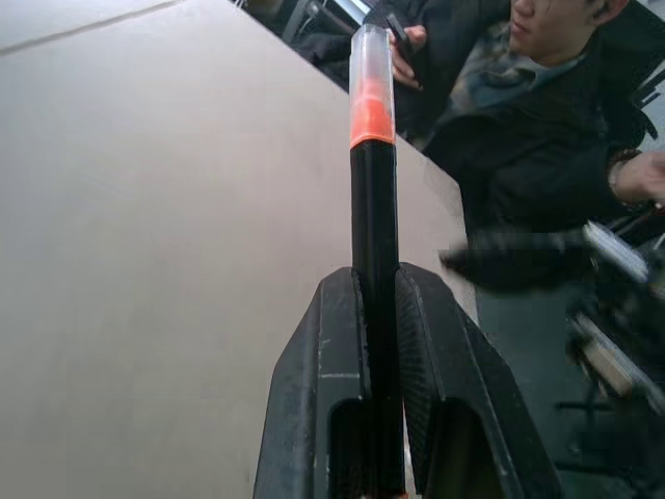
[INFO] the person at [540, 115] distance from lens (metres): 0.82
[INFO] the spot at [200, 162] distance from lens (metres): 0.27
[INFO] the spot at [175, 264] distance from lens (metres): 0.21
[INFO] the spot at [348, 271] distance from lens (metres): 0.10
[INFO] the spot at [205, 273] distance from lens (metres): 0.22
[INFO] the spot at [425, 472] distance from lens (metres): 0.06
